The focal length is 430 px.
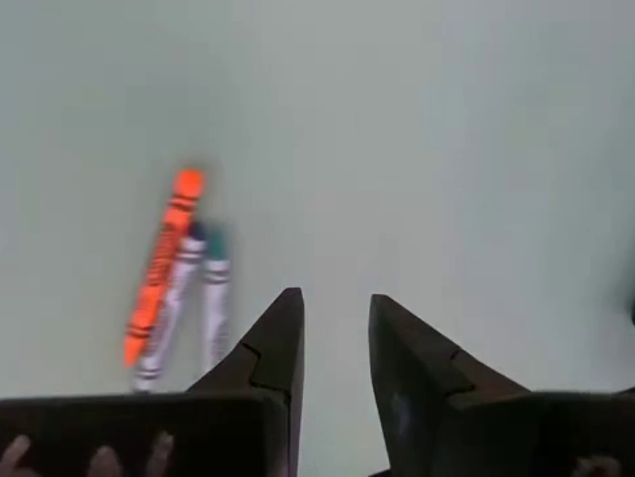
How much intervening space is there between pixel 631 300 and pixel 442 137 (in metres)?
0.16

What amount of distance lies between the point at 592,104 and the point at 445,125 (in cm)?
7.0

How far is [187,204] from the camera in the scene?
0.17 meters

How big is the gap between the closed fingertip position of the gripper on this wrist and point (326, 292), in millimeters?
95

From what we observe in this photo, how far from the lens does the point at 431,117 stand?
0.18 metres

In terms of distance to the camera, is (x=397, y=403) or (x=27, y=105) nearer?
(x=397, y=403)

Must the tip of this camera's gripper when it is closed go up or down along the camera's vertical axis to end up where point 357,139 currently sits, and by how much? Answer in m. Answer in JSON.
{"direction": "up", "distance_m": 0.059}

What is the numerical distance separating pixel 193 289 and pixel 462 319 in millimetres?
139

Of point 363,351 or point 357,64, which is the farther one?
point 363,351

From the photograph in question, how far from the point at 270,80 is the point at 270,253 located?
72 millimetres

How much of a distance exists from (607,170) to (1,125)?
260mm

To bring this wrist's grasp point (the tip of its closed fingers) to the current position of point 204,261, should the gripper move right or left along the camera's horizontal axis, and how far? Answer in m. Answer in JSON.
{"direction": "left", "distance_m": 0.053}

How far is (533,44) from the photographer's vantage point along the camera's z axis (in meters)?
0.18

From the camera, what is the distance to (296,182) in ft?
0.58

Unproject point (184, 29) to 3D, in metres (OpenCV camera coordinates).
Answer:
(-0.046, -0.072, 0.146)

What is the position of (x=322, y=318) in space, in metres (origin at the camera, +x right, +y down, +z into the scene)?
(0.002, 0.039, 0.210)

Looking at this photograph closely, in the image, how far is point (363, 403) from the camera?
0.24m

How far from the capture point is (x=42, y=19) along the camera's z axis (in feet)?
0.44

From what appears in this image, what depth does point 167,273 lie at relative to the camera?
0.17 metres

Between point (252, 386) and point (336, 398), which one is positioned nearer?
point (252, 386)

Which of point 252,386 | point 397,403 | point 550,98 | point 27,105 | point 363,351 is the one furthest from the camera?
point 363,351

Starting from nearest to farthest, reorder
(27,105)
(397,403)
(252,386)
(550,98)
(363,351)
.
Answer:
1. (252,386)
2. (397,403)
3. (27,105)
4. (550,98)
5. (363,351)

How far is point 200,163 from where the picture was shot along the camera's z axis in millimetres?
166

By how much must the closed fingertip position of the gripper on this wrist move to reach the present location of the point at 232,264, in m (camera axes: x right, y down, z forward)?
(-0.043, -0.008, 0.078)

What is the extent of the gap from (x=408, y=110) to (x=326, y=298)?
92mm

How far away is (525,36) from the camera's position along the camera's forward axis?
0.573 ft

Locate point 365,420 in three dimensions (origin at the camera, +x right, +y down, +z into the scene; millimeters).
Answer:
(27, 103, 245)
